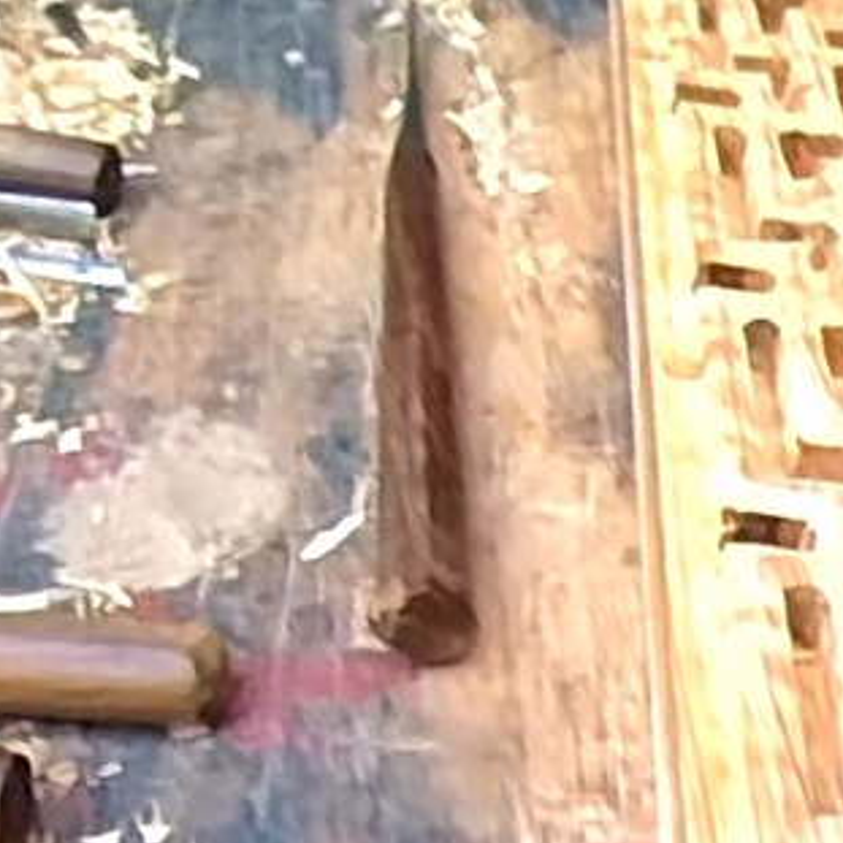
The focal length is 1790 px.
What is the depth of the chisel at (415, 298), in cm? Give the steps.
Edges: (415, 7), (411, 664)
True size ≈ 15.0 cm
Size in the image = √((415 − 411)² + (664 − 7)²) = 657 px
Distance = focal length × true size ÷ size in the image = 1790 × 15.0 ÷ 657 = 40.9 cm
